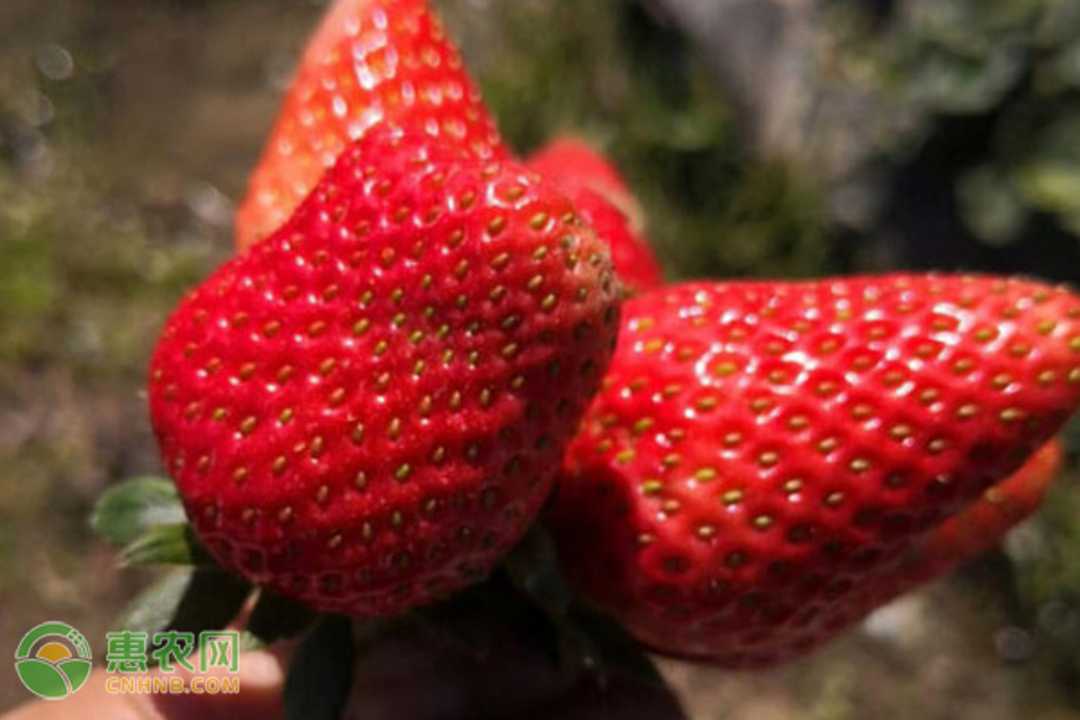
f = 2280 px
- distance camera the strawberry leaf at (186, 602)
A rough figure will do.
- 22cm.
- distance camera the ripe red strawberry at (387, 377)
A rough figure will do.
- 21cm.
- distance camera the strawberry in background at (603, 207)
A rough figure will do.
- 24cm.
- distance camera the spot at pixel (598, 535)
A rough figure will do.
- 22cm.
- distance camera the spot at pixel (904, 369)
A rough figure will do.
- 22cm.
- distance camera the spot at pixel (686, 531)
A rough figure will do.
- 22cm.
